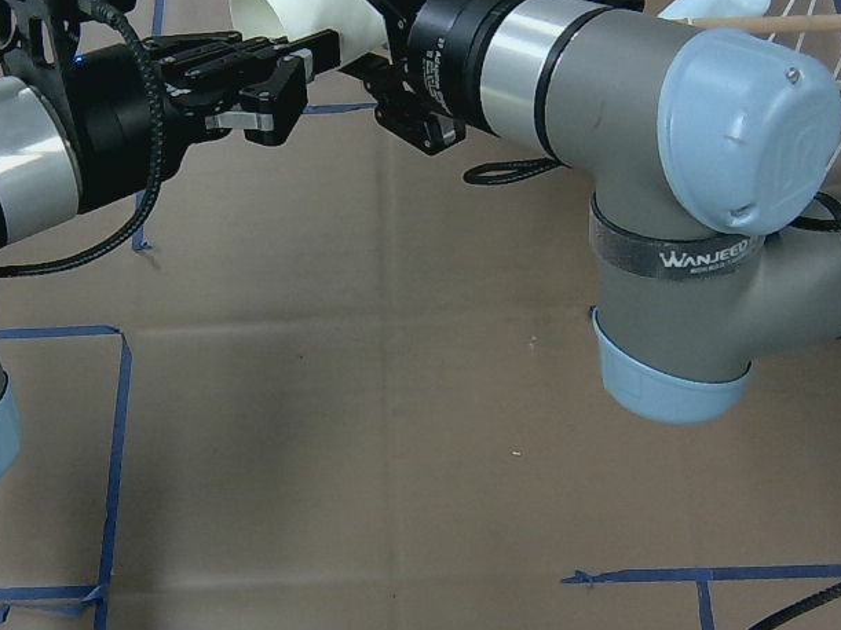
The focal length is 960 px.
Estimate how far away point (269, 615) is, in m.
0.780
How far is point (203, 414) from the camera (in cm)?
85.7
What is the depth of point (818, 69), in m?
0.374
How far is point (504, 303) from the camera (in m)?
0.890
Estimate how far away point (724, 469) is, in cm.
81.2
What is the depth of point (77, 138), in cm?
45.8
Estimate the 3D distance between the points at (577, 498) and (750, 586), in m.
0.151
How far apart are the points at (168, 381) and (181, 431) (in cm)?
4.9
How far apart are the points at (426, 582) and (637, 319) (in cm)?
39.8
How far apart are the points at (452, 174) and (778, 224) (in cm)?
56.5
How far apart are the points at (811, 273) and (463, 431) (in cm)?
42.0
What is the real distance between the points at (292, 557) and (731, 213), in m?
0.517
